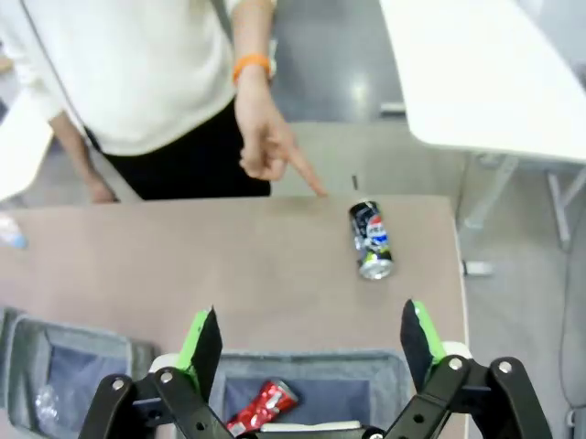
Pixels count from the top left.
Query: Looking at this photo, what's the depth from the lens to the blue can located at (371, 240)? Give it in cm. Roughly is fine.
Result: about 48 centimetres
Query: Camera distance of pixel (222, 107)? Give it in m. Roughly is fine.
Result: about 0.59 metres
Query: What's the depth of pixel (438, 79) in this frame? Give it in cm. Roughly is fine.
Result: about 72 centimetres
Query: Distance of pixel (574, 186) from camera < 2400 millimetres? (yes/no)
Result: yes
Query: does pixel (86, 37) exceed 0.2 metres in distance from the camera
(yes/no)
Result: yes
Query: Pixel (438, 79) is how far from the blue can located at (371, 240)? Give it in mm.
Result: about 507 millimetres
